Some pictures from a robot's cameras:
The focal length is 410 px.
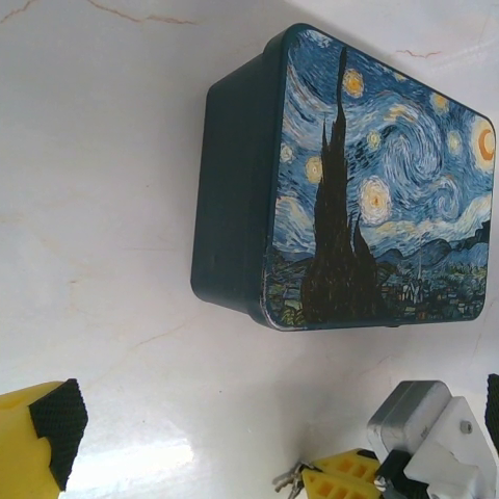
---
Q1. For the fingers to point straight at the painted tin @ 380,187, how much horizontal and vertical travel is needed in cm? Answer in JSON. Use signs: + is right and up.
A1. {"right_cm": 4.8, "up_cm": 1.3}

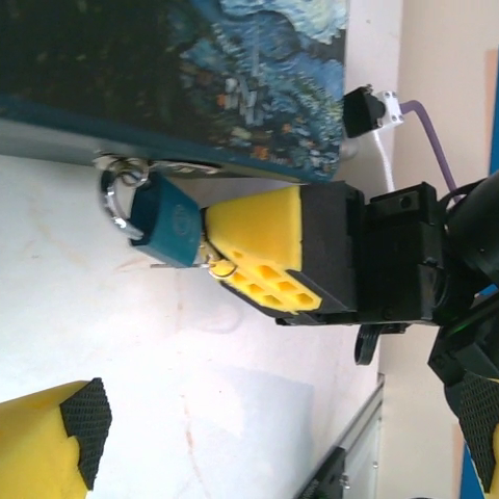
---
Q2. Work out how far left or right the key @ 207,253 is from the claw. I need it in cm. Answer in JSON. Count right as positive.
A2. {"right_cm": -2.9}

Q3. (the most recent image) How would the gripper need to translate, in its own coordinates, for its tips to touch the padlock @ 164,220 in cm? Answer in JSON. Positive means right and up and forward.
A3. {"right_cm": -4.0, "up_cm": 2.1, "forward_cm": 5.9}

